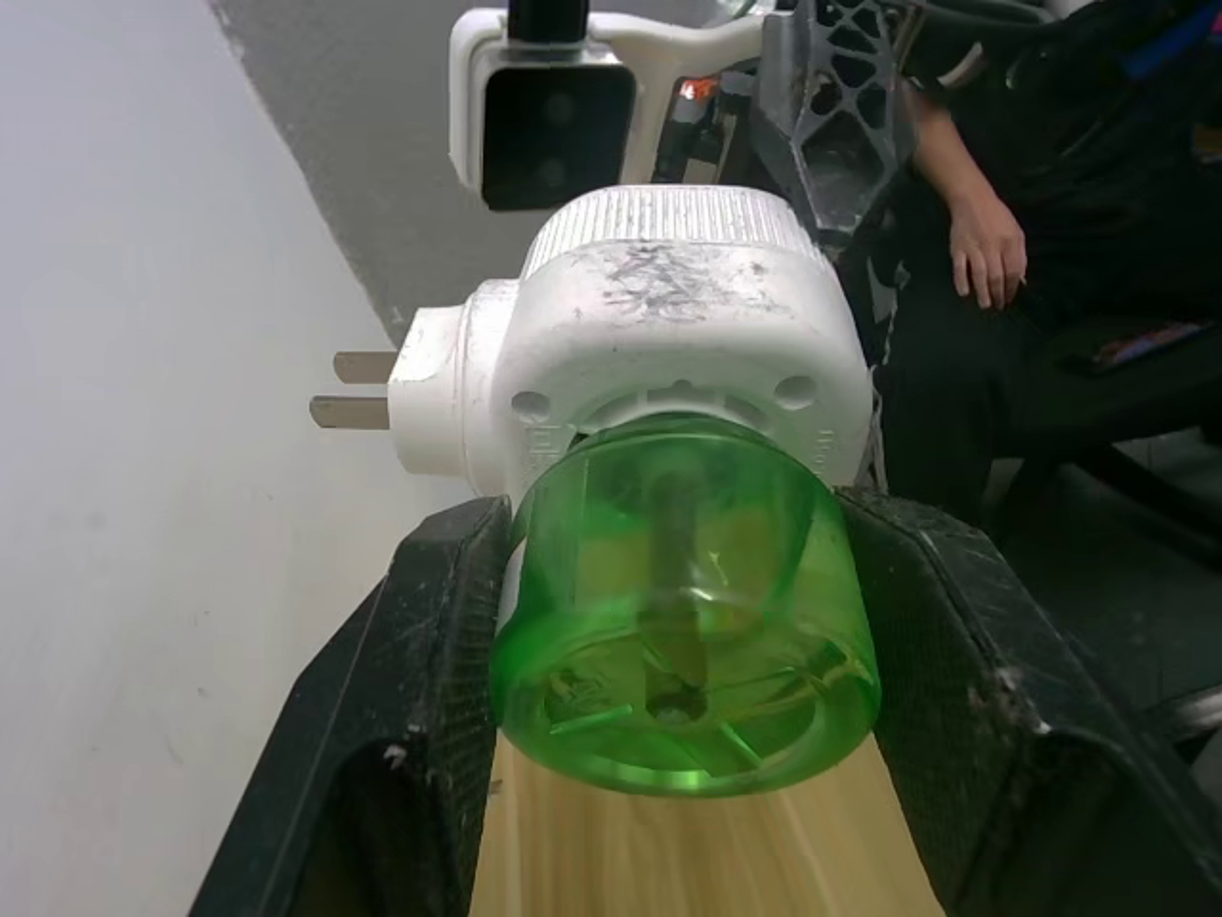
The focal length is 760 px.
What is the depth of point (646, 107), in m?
0.187
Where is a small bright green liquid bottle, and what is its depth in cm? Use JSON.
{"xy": [684, 650], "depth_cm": 7.1}
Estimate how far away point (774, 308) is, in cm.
8.9
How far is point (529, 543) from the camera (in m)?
0.083
